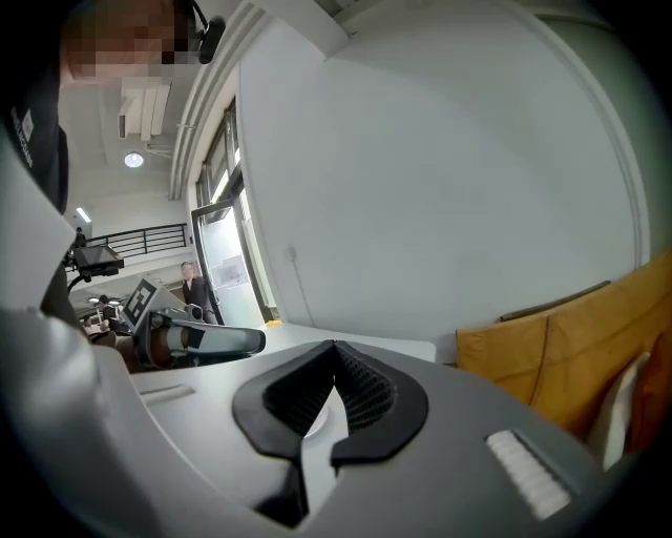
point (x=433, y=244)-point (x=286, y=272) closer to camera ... point (x=433, y=244)
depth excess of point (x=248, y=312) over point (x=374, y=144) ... 180 cm
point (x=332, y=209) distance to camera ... 80 cm
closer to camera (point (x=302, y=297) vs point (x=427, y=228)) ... point (x=427, y=228)
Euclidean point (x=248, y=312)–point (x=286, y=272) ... 185 cm
